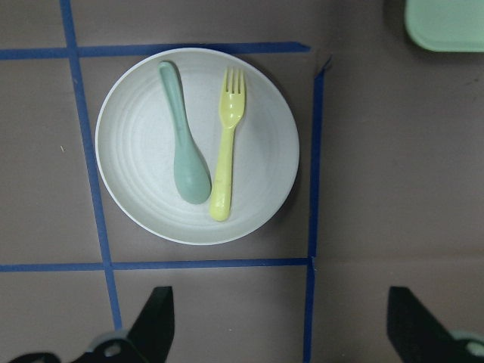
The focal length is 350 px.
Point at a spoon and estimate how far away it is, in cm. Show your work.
Pixel: (192, 177)
Edges: (160, 62), (199, 203)
Span in pixels = sqrt((199 - 160)**2 + (203 - 62)**2) = 146 px
Physical span ~ 15.7 cm
Distance = focal length * physical span / span in pixels = 350 * 15.7 / 146 = 37.6 cm
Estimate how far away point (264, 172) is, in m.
0.40
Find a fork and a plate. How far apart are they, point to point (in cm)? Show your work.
Fork: pixel (231, 106), depth ~ 36.3 cm
Plate: pixel (134, 143), depth ~ 37.9 cm
Difference across the image ~ 11.0 cm
Depth difference = 37.9 - 36.3 = 1.6 cm
Distance = sqrt(difference across the image**2 + depth difference**2) = sqrt(11.0**2 + 1.6**2) = 11.1 cm
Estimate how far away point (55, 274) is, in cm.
43.7
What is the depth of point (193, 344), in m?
0.48
